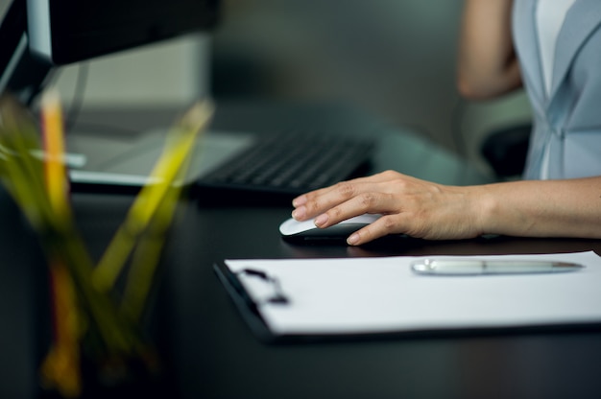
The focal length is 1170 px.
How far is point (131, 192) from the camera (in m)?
1.224
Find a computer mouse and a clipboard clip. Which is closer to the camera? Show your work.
Computer mouse: pixel (326, 232), depth ≈ 104.9 cm
Clipboard clip: pixel (272, 282), depth ≈ 90.1 cm
Comparison: 90.1 < 104.9
Closer to the camera: clipboard clip
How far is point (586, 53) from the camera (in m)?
1.254
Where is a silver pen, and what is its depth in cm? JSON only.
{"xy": [490, 267], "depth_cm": 93.9}
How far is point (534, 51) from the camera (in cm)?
135.2
